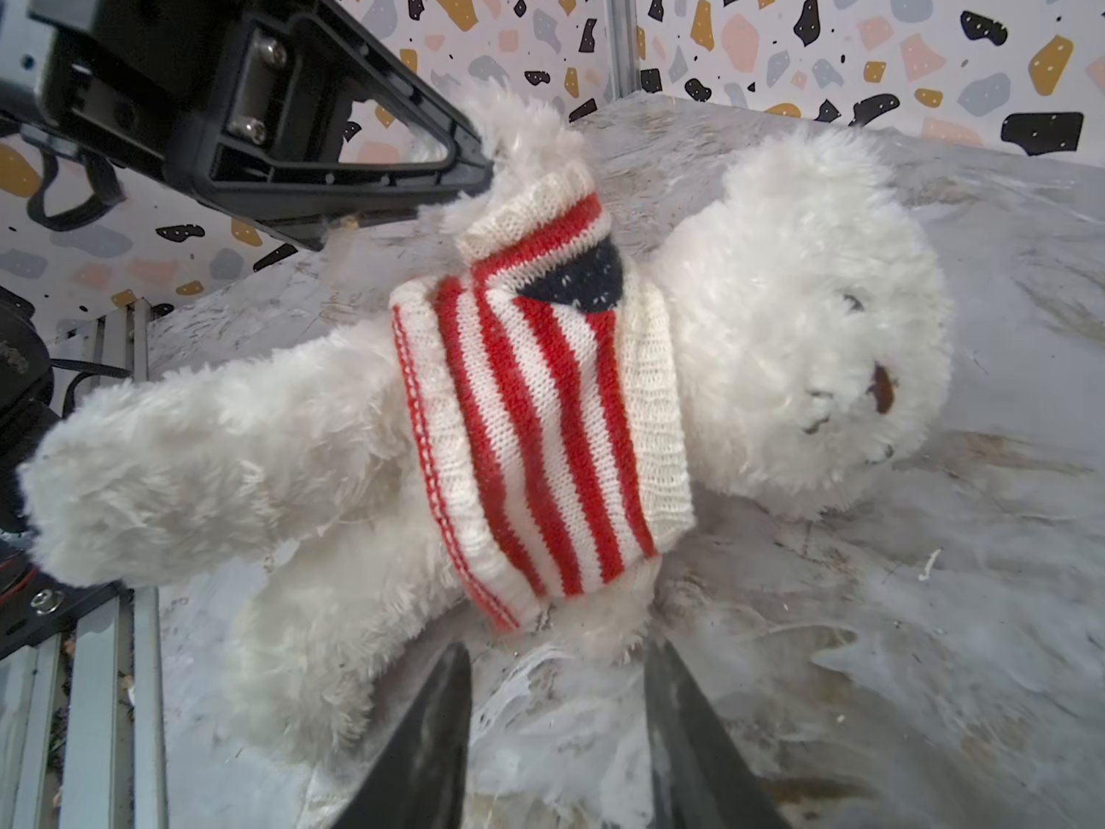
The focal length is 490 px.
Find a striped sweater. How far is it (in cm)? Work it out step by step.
Location: (533, 342)
Endpoints: (459, 239), (627, 567)
Span in pixels = sqrt((627 - 459)^2 + (567 - 239)^2) = 369 px
Actual span: about 11.1 cm
Distance = focal length * actual span / span in pixels = 490 * 11.1 / 369 = 14.7 cm
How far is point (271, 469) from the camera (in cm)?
13.7
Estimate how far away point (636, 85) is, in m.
0.781
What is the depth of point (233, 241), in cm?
59.6
